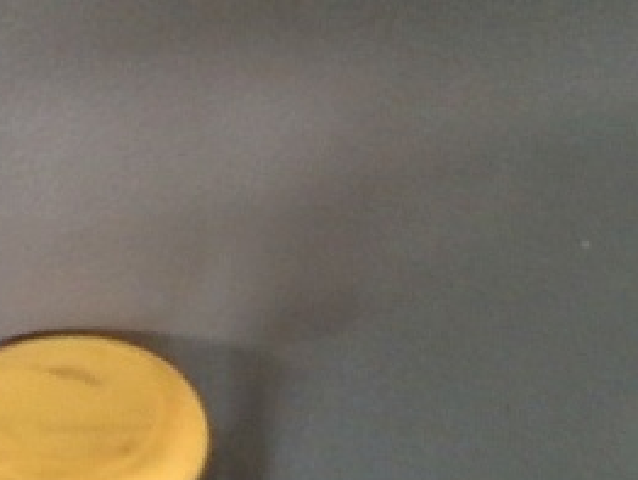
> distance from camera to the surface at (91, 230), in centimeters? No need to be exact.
13cm.
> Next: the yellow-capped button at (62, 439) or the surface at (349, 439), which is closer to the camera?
The yellow-capped button at (62, 439).
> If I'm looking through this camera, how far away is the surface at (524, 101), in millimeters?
133mm.
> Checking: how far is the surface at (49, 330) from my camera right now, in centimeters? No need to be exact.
14cm.
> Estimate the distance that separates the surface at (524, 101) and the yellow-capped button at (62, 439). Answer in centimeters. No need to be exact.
8cm.
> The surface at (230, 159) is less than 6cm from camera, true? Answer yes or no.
No.
